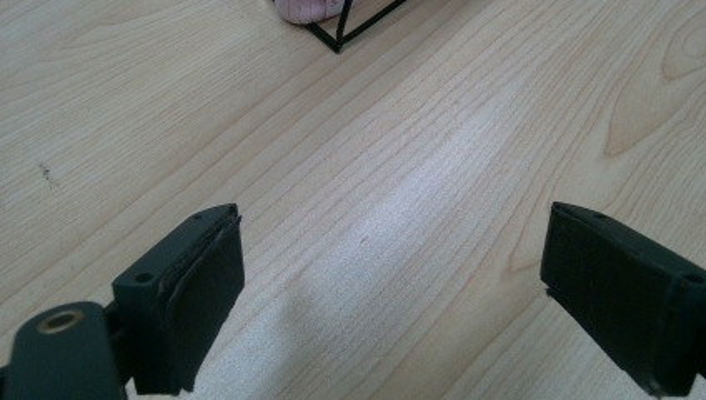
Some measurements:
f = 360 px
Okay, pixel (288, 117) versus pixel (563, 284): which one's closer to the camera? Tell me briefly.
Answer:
Looks like pixel (563, 284).
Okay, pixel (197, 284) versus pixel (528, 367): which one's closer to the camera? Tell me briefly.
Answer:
Looks like pixel (197, 284).
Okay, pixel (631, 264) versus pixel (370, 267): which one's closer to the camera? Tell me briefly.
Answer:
Looks like pixel (631, 264).
